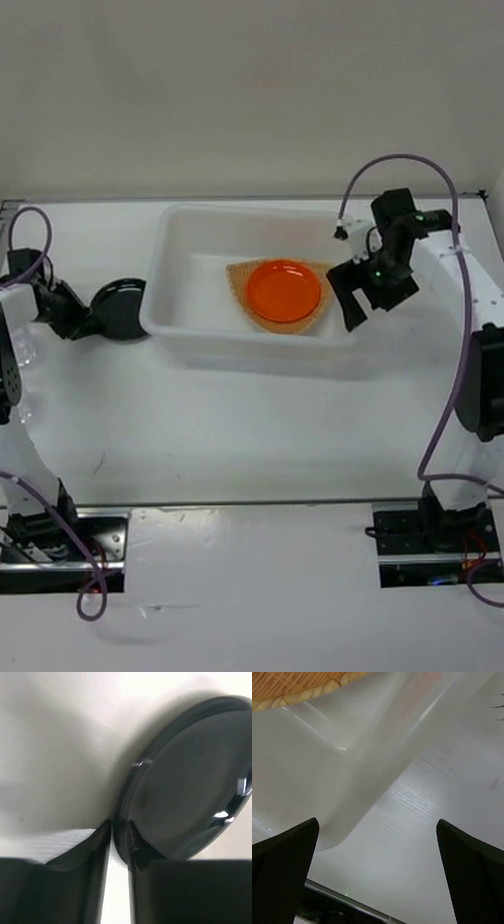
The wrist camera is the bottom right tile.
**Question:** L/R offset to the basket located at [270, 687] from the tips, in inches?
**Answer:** 3.6 to the left

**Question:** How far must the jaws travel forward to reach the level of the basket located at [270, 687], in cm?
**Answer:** 9.8

